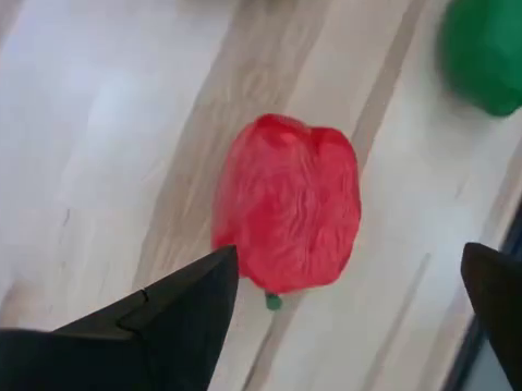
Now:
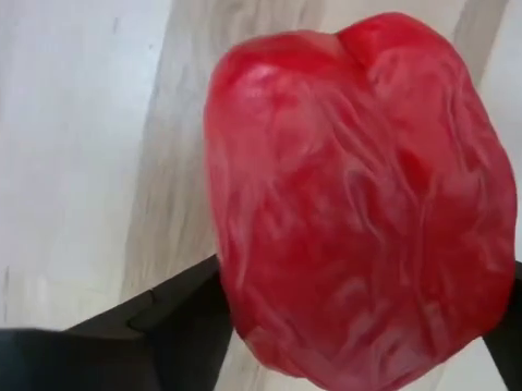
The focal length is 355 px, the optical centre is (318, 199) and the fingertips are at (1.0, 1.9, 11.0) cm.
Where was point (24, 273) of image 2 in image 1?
[81, 213]
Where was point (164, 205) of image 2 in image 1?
[186, 180]
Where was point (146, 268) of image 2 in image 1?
[167, 220]
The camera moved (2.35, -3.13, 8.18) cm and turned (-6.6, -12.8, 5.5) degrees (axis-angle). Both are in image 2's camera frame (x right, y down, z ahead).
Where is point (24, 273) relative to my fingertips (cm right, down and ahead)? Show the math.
Same point in image 1: (81, 213)
Lens distortion: small
With the camera's turn undone = (81, 213) rotated by (6.6, 12.8, -5.5) degrees = (183, 189)
Shift in x = 183 - 24 = 159 px
Pixels from centre = 183 - 318 = -135 px
Depth = (focal length × move right - pixels from centre × move ahead) / shift = (355 × 2.35 - (-135) × 8.18) / 159 = (834.25 - (-1104.3)) / 159 = 1938.55 / 159 = 12.2 cm
Right of the camera ≈ -10.3 cm
Down from the camera ≈ 2.6 cm
Offset = (right, down, depth) - fingertips = (-10.3, 2.6, 12.2) - (1.0, 1.9, 11.0) = (-11.3, 0.7, 1.2) cm
If I closed now, would that point be between the fingertips? no
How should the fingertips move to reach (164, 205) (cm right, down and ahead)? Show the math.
Same point in image 1: (186, 180)
Lens distortion: small
With the camera's turn undone = (186, 180) rotated by (6.6, 12.8, -5.5) degrees = (267, 149)
Shift in x = 267 - 164 = 103 px
Pixels from centre = 267 - 318 = -51 px
Depth = (focal length × move right - pixels from centre × move ahead) / shift = (355 × 2.35 - (-51) × 8.18) / 103 = (834.25 - (-417.18)) / 103 = 1251.43 / 103 = 12.1 cm
Right of the camera = (x - centre x) × depth / focal length = (164 - 318) × 12.1 / 355 = -5.2 cm
Down from the camera = (y - centre y) × depth / focal length = (205 - 199) × 12.1 / 355 = 0.2 cm
Offset = (right, down, depth) - fingertips = (-5.2, 0.2, 12.1) - (1.0, 1.9, 11.0) = (-6.2, -1.7, 1.1) cm
If I closed now, would that point be between the fingertips? no
